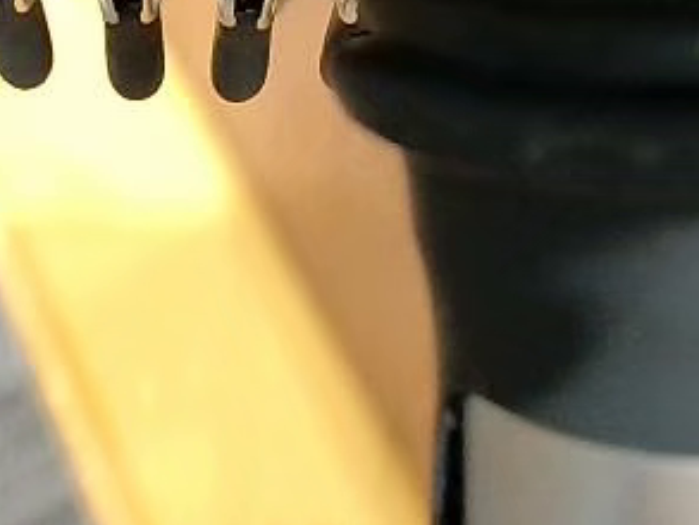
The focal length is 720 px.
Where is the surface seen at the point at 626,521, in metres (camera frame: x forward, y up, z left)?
(0.064, -0.020, -0.021)

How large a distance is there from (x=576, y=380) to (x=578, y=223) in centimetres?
1.3

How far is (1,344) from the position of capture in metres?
0.617

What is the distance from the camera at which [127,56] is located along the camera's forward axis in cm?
16.9

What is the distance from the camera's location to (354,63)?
0.065 meters

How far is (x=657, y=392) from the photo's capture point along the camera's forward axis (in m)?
0.061

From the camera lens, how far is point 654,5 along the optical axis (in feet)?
0.164

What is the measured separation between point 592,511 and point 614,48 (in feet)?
0.120

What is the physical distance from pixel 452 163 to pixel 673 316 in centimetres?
1.9

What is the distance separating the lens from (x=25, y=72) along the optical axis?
16.1 centimetres

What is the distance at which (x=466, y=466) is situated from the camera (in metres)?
0.074

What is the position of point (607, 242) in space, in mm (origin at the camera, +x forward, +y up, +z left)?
(58, 2, -18)

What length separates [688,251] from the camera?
0.057 m

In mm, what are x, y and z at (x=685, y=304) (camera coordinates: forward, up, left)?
(58, -3, -24)

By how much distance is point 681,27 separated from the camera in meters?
0.050

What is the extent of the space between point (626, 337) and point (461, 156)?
1.8cm
